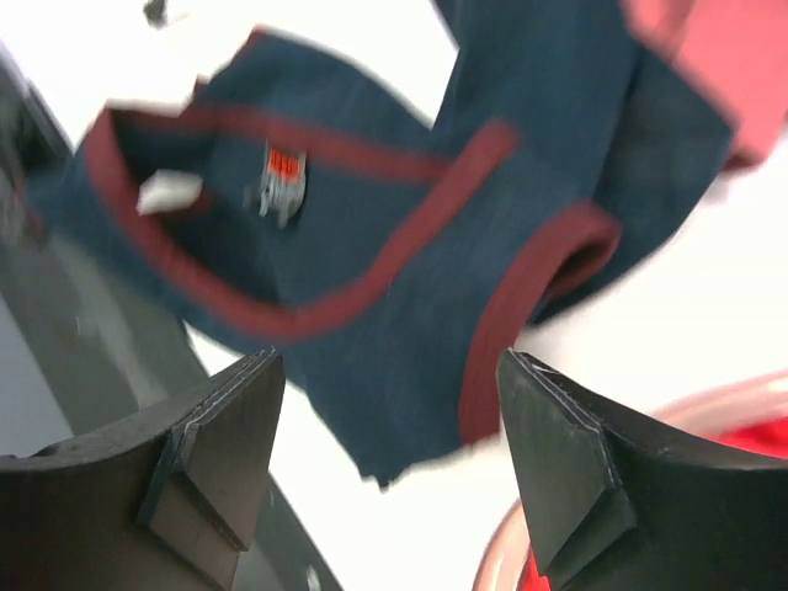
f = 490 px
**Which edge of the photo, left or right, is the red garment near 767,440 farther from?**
left

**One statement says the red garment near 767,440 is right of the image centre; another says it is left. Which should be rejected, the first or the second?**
the second

